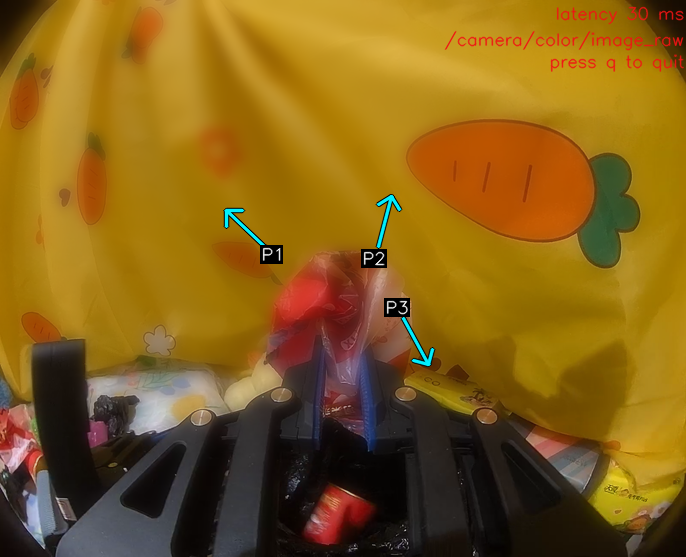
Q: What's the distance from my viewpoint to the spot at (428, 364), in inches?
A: About 14.3 inches from the camera.
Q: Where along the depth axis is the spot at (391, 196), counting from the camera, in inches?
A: Its depth is about 9.8 inches.
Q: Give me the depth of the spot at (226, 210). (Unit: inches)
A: Estimated at 15.6 inches.
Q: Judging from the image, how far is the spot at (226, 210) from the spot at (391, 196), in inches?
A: Around 11.1 inches, point to point.
